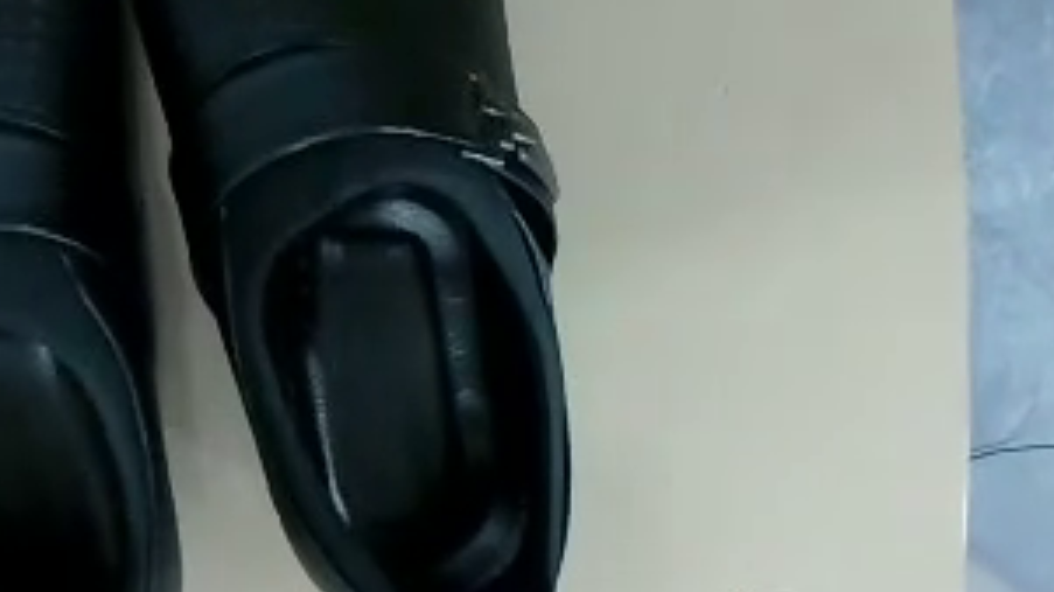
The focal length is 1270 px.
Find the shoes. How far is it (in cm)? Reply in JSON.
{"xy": [323, 64], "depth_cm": 24.6}
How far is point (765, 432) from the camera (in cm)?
37.4
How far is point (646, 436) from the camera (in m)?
0.367
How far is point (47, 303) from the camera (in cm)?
23.2
